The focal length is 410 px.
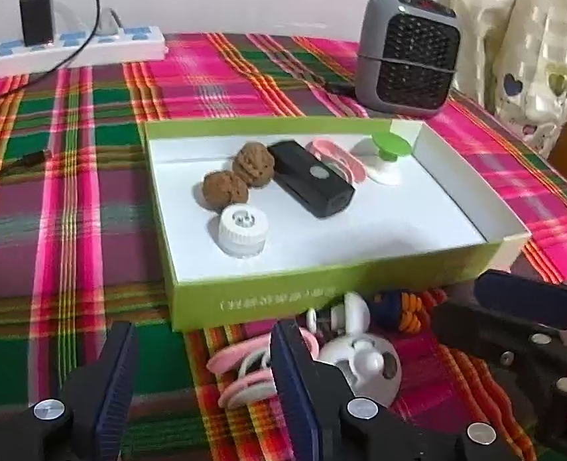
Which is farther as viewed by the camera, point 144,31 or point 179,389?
point 144,31

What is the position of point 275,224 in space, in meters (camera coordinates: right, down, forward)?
(-0.005, -0.004, 0.254)

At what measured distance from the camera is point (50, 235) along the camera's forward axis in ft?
0.691

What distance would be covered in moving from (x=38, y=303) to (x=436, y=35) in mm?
415

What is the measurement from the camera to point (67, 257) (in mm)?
202

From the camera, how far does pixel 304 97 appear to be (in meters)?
0.414

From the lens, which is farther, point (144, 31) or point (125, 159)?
point (144, 31)

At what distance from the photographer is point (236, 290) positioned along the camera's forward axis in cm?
17.2

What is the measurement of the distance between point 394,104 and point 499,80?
0.523 metres

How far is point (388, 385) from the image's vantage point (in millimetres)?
169

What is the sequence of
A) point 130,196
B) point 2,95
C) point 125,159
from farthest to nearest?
point 2,95, point 125,159, point 130,196

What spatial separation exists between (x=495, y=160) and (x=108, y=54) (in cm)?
45.0

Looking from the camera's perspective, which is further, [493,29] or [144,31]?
[493,29]

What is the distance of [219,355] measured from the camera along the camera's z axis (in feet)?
0.538

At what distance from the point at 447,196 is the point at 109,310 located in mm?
267

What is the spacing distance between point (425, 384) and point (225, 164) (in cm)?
19.7

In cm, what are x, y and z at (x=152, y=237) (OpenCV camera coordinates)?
(-7.4, 0.4, 22.5)

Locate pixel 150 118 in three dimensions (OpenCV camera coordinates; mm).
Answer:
(-110, -96, 324)

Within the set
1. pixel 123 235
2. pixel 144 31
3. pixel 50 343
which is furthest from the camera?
pixel 144 31

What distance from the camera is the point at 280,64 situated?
0.484m

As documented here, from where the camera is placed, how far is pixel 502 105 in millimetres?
771

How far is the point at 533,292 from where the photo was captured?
0.514ft

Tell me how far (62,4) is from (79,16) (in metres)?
0.034
